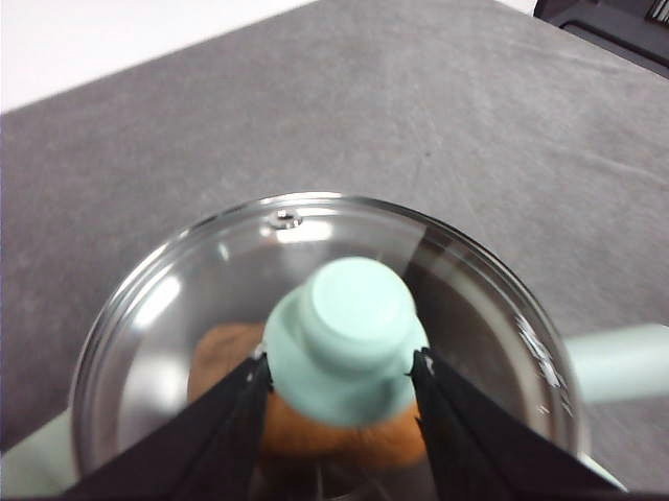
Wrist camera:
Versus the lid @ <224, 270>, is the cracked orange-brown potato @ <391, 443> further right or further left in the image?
right
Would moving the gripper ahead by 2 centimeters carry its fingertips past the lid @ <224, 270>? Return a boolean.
false
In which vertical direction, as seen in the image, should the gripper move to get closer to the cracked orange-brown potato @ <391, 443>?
down
